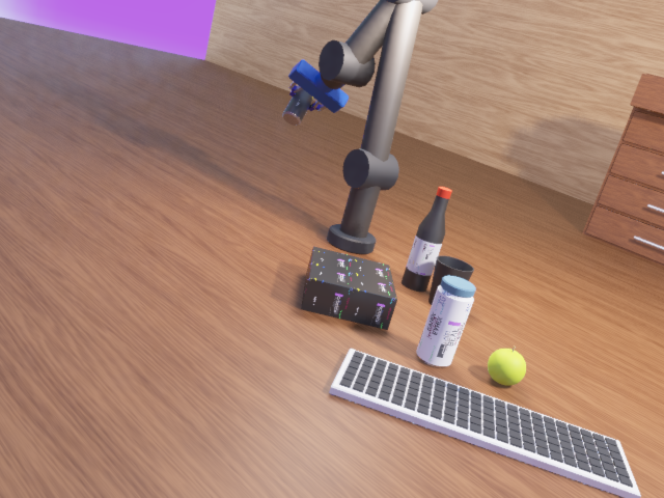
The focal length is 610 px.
From the viewpoint of this photo, the jar seen at (445, 321) is 0.980 m away.
Between the can seen at (298, 107) and point (331, 153), the distance is 1.134 m.
The range from the camera to the keyboard seen at (486, 422) is 0.849 m.
From the viewpoint of this photo, point (298, 139) is 2.860 m away.
Of point (317, 289) and the can seen at (298, 107), the one with the larger depth is the can seen at (298, 107).
The scene depth at the bottle seen at (426, 244) is 1.299 m.
